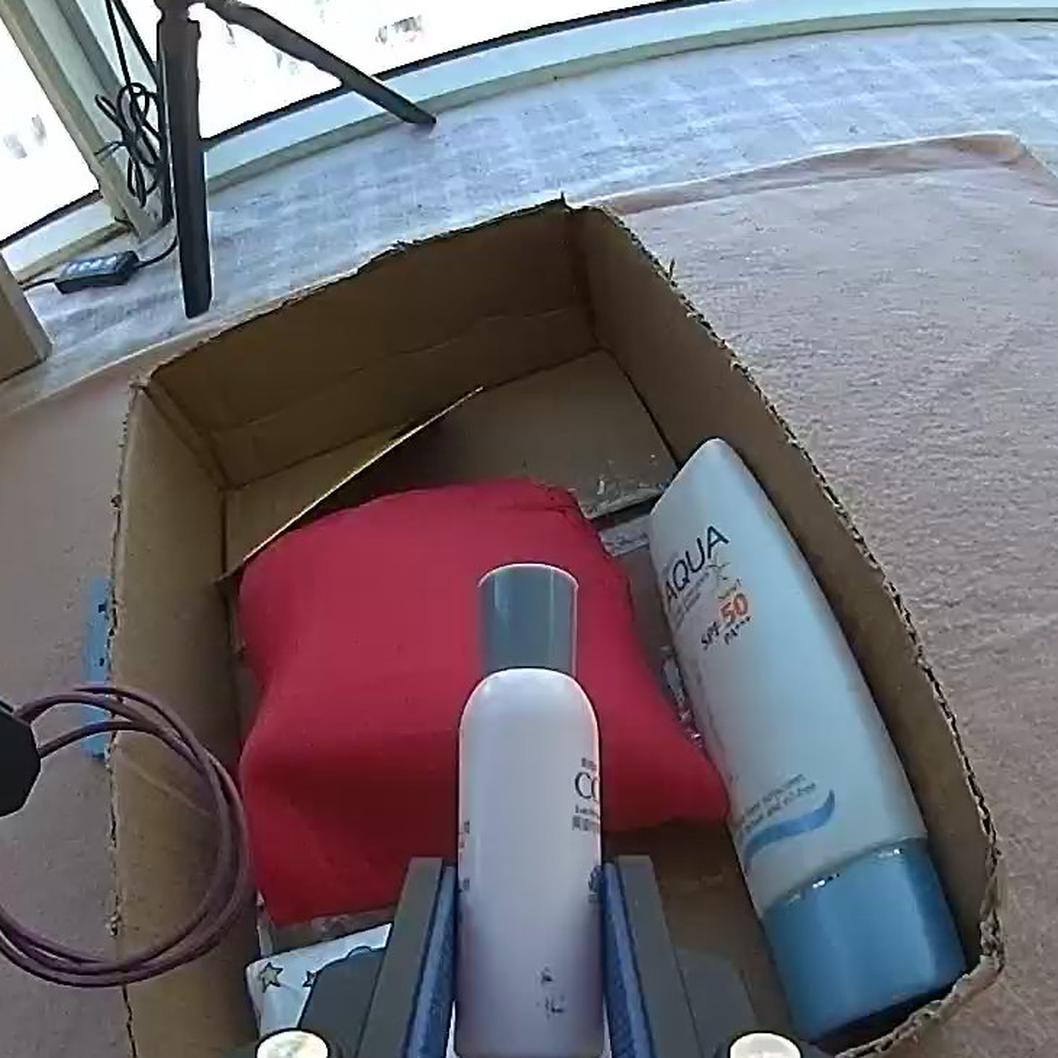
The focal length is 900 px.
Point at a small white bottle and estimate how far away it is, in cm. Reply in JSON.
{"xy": [525, 736], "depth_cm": 12.1}
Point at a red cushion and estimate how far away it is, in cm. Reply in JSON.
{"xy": [357, 612], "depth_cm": 21.4}
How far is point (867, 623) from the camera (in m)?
0.18
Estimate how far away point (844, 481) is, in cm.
26.3
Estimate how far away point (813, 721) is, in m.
0.17
